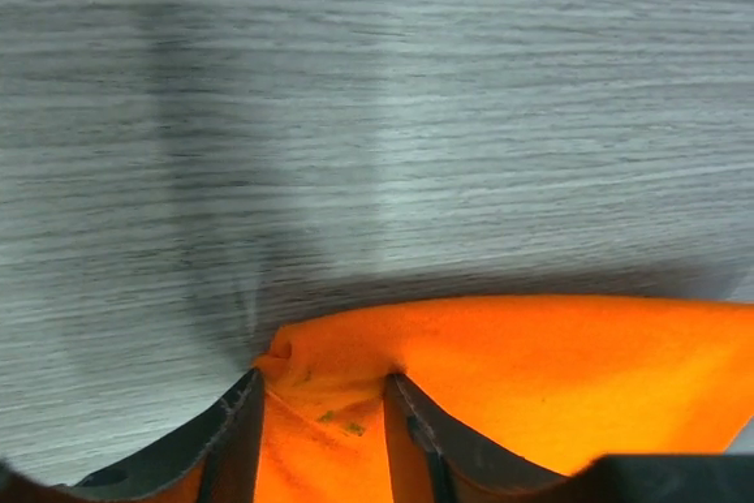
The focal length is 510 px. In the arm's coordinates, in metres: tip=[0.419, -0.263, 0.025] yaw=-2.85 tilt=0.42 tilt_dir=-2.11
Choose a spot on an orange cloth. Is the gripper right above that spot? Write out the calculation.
Orange cloth: at (573, 379)
Where the gripper would land: (327, 376)
Gap right in the image ≈ 0.082 m
Gap up in the image ≈ -0.013 m
Image right, in the arm's axes = (cos(yaw), sin(yaw)) = (cos(-2.85), sin(-2.85)) = (-0.958, -0.287)
Image up, in the arm's axes = (-sin(yaw), cos(yaw)) = (0.287, -0.958)
Move = gap right × image right + gap up × image up = 0.082 × (-0.958, -0.287) + (-0.013) × (0.287, -0.958) = (-0.082, -0.011) m
Target = tip + move = (0.419, -0.263) + (-0.082, -0.011) = (0.337, -0.274) m
Length of the move = √((-0.082)² + (-0.011)²) = 0.083 m
Lined up (within 0.02 m)? 0.083 ≥ 0.02, so no
